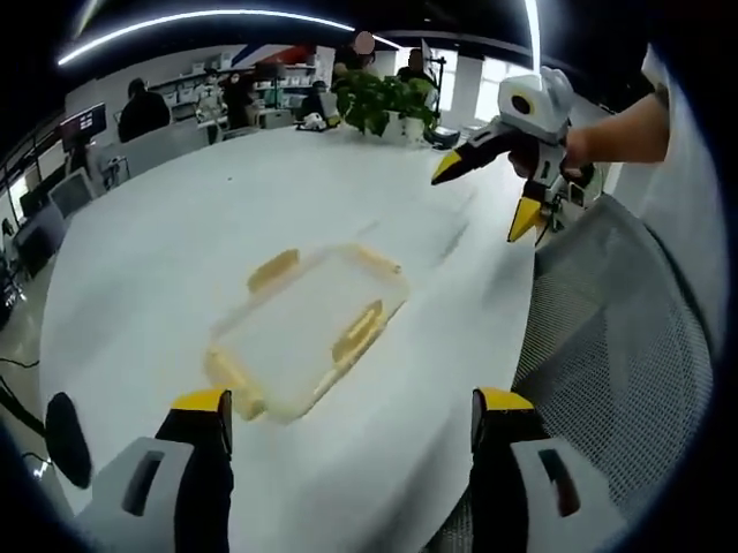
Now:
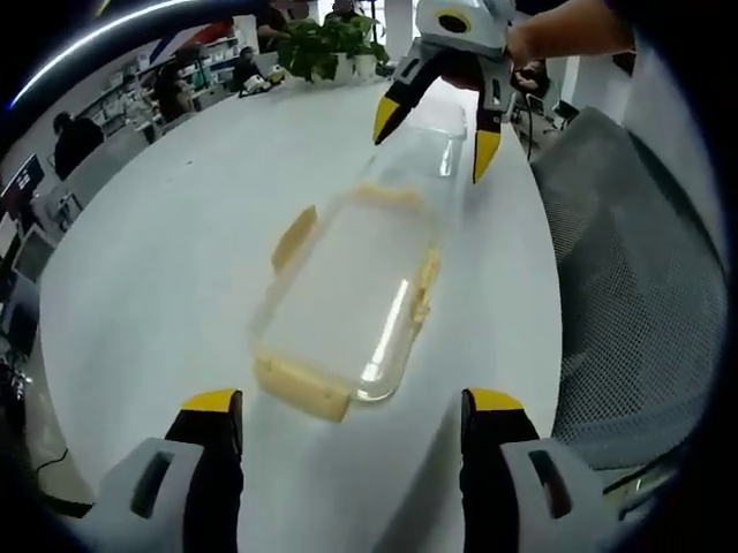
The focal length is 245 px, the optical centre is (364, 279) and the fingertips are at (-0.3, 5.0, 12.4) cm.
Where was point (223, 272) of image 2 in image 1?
[213, 280]
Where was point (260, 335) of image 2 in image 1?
[218, 336]
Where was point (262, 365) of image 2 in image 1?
[210, 355]
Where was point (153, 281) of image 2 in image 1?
[162, 266]
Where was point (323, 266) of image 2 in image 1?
[288, 301]
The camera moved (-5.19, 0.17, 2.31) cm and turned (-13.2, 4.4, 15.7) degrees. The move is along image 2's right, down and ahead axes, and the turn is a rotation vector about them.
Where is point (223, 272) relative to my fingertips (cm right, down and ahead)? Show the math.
Match in image 1: (213, 280)
Lens distortion: too large to triangulate
Depth ≈ 19.6 cm
Right of the camera ≈ -12.8 cm
Down from the camera ≈ -0.6 cm
Offset = (right, down, depth) − fingertips = (-12.8, -0.6, 19.6) − (-0.3, 5.0, 12.4) = (-12.5, -5.6, 7.2) cm
Is that point where the fingertips would close? no
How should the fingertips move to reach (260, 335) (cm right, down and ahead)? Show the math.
Match in image 1: (218, 336)
Lens distortion: too large to triangulate
Depth ≈ 16.1 cm
Right of the camera ≈ -7.5 cm
Down from the camera ≈ 4.1 cm
Offset = (right, down, depth) − fingertips = (-7.5, 4.1, 16.1) − (-0.3, 5.0, 12.4) = (-7.2, -0.9, 3.7) cm
Is that point where the fingertips would close? no
